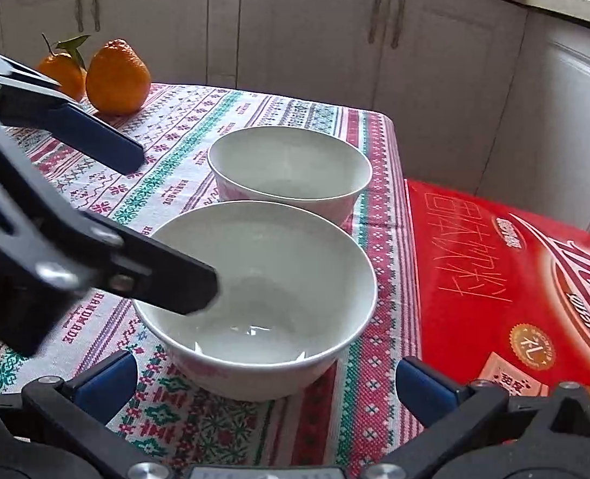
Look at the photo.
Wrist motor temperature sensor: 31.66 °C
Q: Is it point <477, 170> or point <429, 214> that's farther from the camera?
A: point <477, 170>
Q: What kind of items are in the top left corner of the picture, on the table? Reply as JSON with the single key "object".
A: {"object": "orange citrus fruits"}
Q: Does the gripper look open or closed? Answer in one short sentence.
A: The gripper looks open, with its fingers spread apart.
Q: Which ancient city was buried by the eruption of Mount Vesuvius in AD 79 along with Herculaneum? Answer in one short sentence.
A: Pompeii was buried by the eruption along with Herculaneum.
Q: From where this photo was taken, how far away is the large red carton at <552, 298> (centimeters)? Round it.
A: 28 cm
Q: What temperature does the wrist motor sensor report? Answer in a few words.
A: 31.66 °C
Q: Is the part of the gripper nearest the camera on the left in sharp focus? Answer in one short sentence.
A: No, the dark gripper part on the left is blurry.
